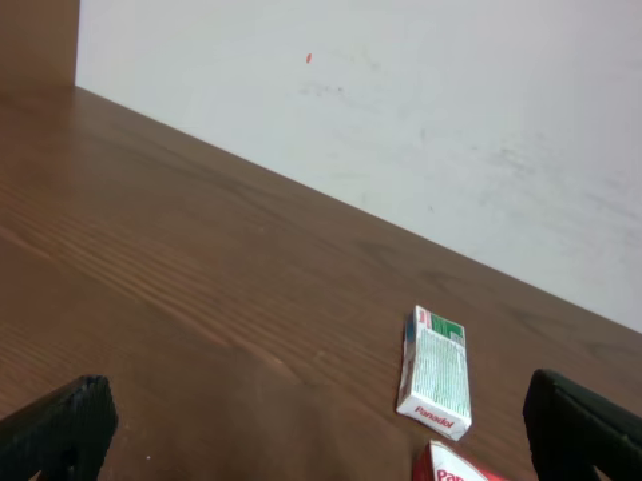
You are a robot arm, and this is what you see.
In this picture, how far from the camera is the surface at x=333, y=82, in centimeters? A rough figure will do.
57 centimeters
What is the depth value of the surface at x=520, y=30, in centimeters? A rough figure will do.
50 centimeters
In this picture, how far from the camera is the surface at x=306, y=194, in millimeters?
619 millimeters
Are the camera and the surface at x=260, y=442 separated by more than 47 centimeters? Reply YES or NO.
NO
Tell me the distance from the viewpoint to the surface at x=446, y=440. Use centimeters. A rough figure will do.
33 centimeters
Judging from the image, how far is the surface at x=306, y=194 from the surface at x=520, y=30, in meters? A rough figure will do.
0.33 meters
